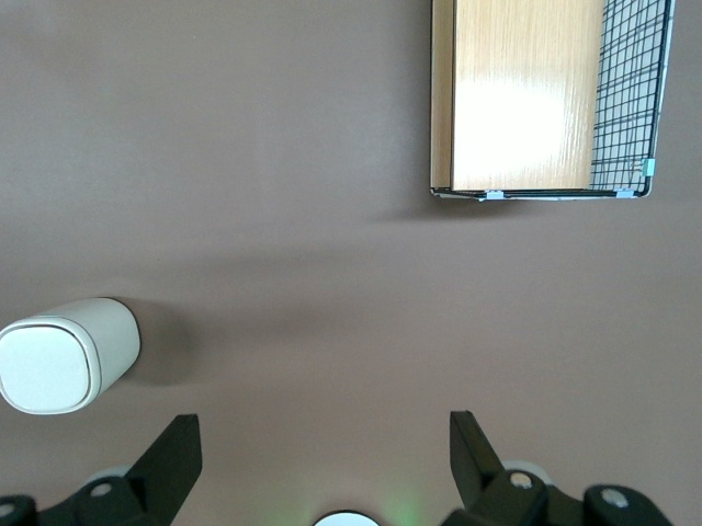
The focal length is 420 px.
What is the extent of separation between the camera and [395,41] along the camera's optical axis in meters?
0.593

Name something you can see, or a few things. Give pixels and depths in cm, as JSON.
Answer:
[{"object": "trash can", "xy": [65, 353], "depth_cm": 53.5}]

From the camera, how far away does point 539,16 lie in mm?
440

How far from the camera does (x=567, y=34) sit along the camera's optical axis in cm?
44.3

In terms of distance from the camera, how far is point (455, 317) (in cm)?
66.4

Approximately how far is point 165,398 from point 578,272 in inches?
27.26

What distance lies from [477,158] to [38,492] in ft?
2.921

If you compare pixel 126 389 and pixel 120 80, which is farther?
pixel 126 389

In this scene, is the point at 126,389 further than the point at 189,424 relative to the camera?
Yes

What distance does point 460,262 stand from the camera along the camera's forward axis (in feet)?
2.129

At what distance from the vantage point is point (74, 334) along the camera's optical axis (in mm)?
533

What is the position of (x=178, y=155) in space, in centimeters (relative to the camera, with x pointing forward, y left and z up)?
(62.2, 26.3, 16.1)

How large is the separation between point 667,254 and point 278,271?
601mm

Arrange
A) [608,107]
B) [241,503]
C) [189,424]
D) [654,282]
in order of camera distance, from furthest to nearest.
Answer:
[241,503], [654,282], [608,107], [189,424]

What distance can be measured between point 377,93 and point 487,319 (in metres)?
0.381

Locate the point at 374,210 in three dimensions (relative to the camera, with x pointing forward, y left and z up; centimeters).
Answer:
(63.6, -2.8, 7.9)

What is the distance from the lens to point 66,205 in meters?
0.636

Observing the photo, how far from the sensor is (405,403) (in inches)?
27.20
